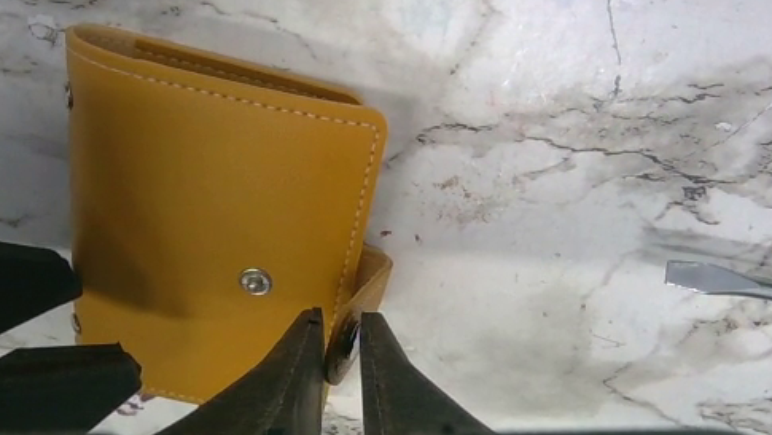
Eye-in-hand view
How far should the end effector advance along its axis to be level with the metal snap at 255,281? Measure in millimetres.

17 millimeters forward.

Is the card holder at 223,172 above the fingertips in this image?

Yes.

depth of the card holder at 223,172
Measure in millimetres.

About 147 millimeters from the camera.

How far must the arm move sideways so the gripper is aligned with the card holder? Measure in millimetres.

My estimate is 28 millimeters to the left.

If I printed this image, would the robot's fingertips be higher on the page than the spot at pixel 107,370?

Yes.

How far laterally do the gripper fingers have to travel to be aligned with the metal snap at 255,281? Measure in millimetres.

23 millimeters to the left or so.

